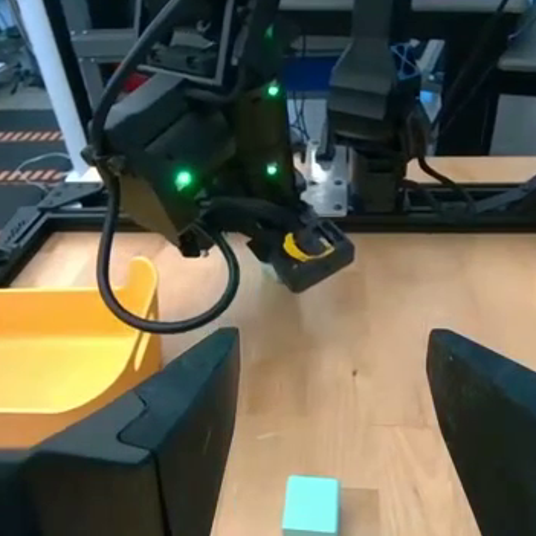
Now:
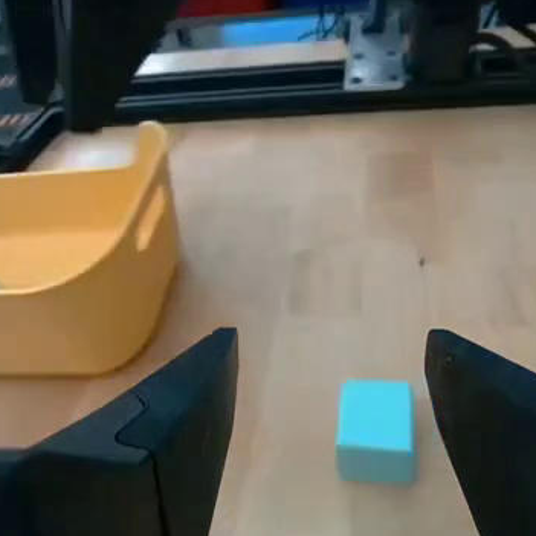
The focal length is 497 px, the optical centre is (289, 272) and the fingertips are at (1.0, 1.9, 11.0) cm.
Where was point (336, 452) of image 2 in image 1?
[282, 534]
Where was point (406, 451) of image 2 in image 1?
[332, 533]
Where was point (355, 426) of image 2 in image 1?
[296, 513]
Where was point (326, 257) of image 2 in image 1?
[279, 365]
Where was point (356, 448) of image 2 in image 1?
[296, 531]
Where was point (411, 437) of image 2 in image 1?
[337, 522]
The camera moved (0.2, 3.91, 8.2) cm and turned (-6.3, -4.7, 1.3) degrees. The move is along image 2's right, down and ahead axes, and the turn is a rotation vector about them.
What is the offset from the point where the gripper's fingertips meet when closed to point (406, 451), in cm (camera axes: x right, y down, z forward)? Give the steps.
In image 1: (332, 533)
Lens distortion: small
Without the rotation = (332, 533) rotated by (6.3, 4.7, -1.3) degrees = (375, 468)
Shift in x = 375 - 406 = -31 px
Pixels from centre = 375 - 289 = 86 px
Depth = (focal length · move right - pixels from centre · move ahead) / shift = (497 · 0.2 - 86 · 8.2) / (-31) = (99.4 - 705.2) / (-31) = -605.8 / (-31) = 19.5 cm
Right of the camera = (x - centre x) · depth / focal length = (406 - 289) · 19.5 / 497 = 4.6 cm
Down from the camera = (y - centre y) · depth / focal length = (451 - 272) · 19.5 / 497 = 7.0 cm
Offset = (right, down, depth) - fingertips = (4.6, 7.0, 19.5) - (1.0, 1.9, 11.0) = (3.6, 5.1, 8.5) cm
Is that point where the fingertips would close? no
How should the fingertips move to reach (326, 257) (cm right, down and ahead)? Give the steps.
In image 1: (279, 365)
Lens distortion: small
Without the rotation = (279, 365) rotated by (6.3, 4.7, -1.3) degrees = (321, 309)
Shift in y = 309 - 257 = 52 px
Pixels from centre = 309 - 272 = 37 px
Depth = (focal length · move down - pixels from centre · move ahead) / shift = (497 · 3.91 - 37 · 8.2) / 52 = (1943.27 - 303.4) / 52 = 1639.87 / 52 = 31.5 cm
Right of the camera = (x - centre x) · depth / focal length = (326 - 289) · 31.5 / 497 = 2.3 cm
Down from the camera = (y - centre y) · depth / focal length = (257 - 272) · 31.5 / 497 = -1.0 cm
Offset = (right, down, depth) - fingertips = (2.3, -1.0, 31.5) - (1.0, 1.9, 11.0) = (1.3, -2.9, 20.5) cm
Is that point where the fingertips would close? no
